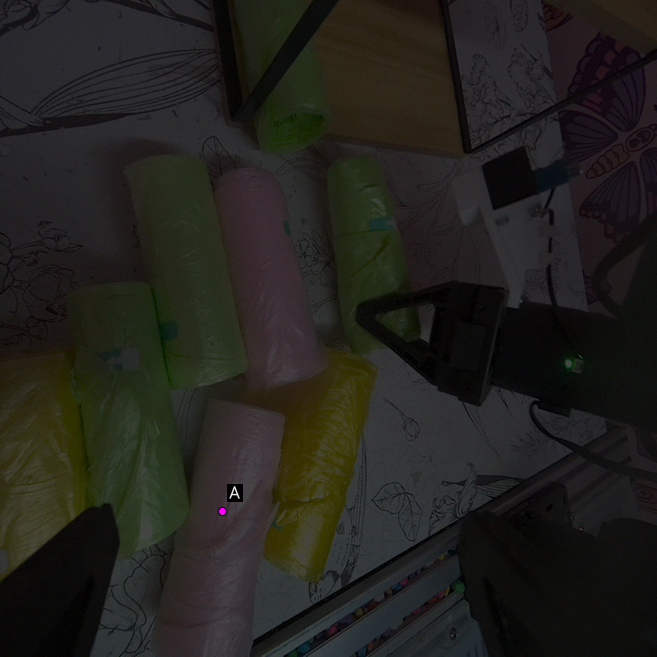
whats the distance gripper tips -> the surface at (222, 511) Around 14 cm
